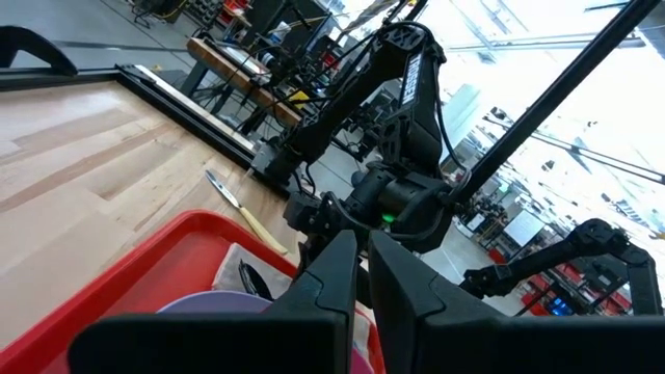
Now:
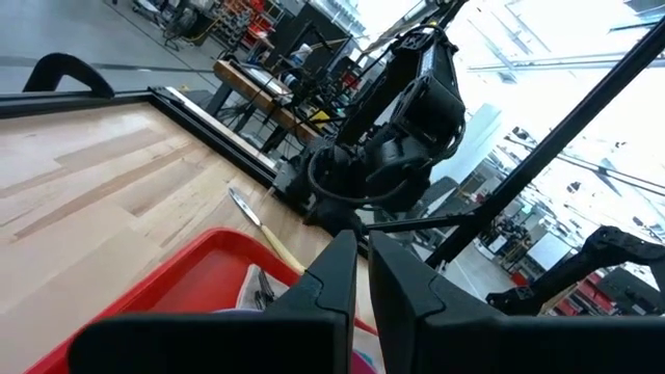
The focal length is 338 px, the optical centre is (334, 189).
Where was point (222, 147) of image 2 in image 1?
[198, 128]
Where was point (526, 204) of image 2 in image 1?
[503, 182]
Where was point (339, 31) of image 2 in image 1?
[318, 9]
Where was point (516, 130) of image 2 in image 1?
[495, 110]
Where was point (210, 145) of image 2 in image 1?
[185, 126]
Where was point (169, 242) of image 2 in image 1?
[143, 225]
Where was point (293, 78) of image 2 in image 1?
[271, 57]
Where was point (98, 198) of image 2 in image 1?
[64, 182]
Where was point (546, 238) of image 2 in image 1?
[521, 215]
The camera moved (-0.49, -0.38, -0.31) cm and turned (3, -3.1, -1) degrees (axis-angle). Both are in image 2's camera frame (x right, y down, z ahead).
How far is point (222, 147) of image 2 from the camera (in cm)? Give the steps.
In image 1: (198, 128)
Lens distortion: small
Without the rotation = (198, 128) rotated by (-3, 3.1, 1) degrees = (221, 145)
Parallax in y = 145 - 147 = -2 px, too small to triangulate
Depth ≈ 72.0 cm
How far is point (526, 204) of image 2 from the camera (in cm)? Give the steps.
In image 1: (503, 182)
Lens distortion: small
Without the rotation = (503, 182) rotated by (-3, 3.1, 1) degrees = (527, 203)
Parallax in x = 527 - 526 = 1 px, too small to triangulate
Depth ≈ 484.7 cm
